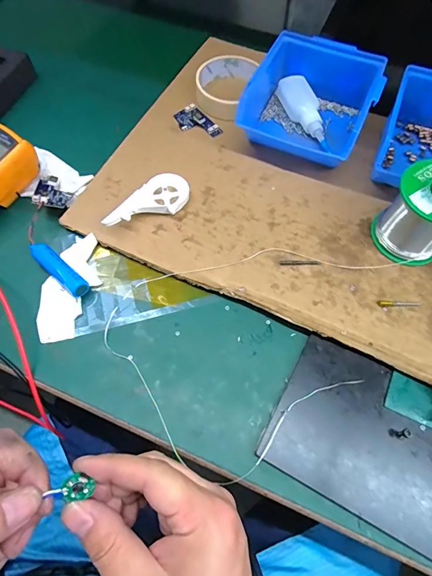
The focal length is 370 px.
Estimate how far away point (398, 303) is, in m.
0.334
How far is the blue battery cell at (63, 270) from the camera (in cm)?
34.9
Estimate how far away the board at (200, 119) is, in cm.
43.7
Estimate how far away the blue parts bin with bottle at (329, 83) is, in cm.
40.6
